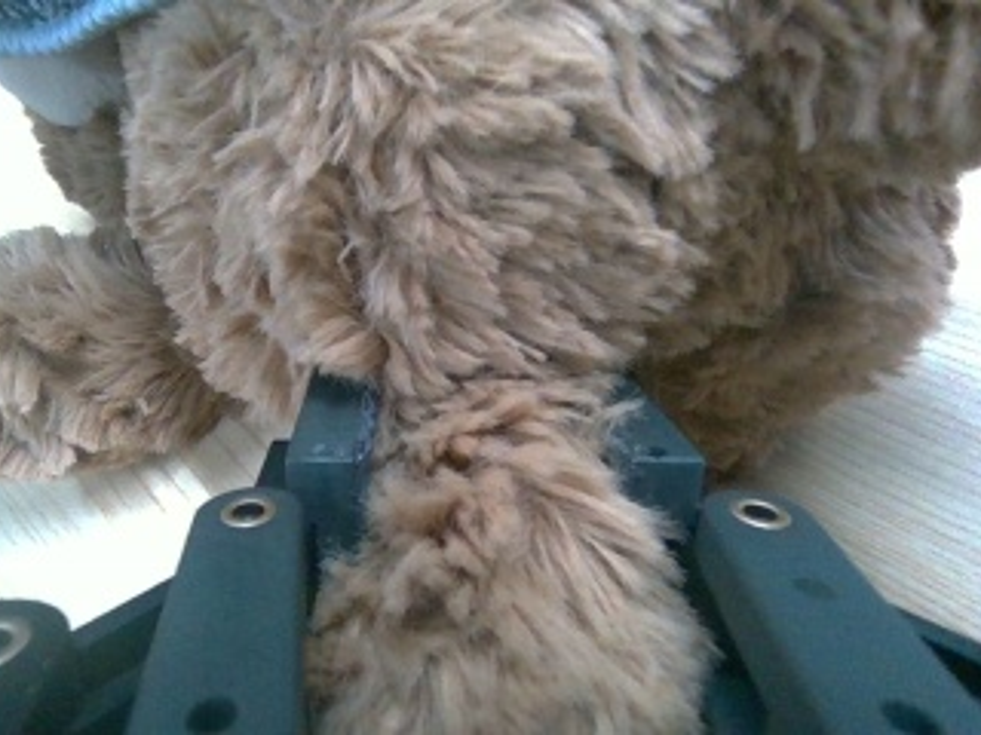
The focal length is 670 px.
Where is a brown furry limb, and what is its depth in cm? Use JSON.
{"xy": [16, 329], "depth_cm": 13.5}
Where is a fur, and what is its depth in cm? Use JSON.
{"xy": [482, 203], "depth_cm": 7.0}
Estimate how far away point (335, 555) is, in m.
0.07
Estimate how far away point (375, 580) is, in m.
0.07
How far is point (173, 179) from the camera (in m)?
0.09
